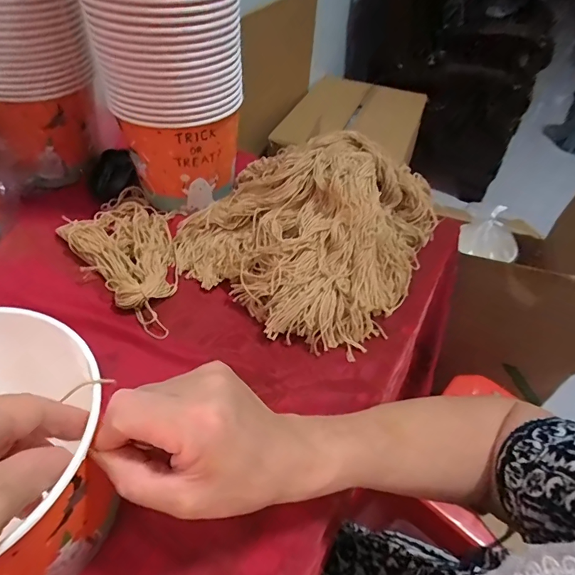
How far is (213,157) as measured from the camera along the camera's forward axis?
535 mm

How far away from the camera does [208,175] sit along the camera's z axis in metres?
0.55

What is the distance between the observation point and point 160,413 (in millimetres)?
209

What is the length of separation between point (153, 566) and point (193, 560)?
0.03 meters

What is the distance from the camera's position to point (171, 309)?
467mm

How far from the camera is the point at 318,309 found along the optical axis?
0.42 metres

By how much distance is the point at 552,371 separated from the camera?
878mm

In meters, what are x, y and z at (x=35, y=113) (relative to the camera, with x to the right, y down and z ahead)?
(-0.337, -0.233, 0.560)

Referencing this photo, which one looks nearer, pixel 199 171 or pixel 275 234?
pixel 275 234

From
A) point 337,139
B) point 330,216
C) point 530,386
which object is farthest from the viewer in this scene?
point 530,386

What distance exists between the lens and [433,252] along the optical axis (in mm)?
557

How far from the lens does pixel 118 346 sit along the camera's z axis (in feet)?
1.41

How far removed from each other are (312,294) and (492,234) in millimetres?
845

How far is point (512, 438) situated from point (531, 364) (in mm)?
672

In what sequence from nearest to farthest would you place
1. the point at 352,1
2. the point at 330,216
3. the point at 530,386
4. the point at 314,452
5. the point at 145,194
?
the point at 314,452 < the point at 330,216 < the point at 145,194 < the point at 530,386 < the point at 352,1

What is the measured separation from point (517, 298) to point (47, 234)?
75.9 centimetres

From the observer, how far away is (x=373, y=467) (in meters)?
0.28

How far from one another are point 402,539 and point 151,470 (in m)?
0.43

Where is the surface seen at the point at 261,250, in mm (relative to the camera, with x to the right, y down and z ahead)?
(-28, -40, 454)

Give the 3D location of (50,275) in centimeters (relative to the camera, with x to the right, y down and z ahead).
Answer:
(-28.5, -1.5, 50.2)

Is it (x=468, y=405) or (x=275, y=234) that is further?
(x=275, y=234)

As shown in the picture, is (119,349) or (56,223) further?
(56,223)

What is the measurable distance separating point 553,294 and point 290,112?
1.77 metres
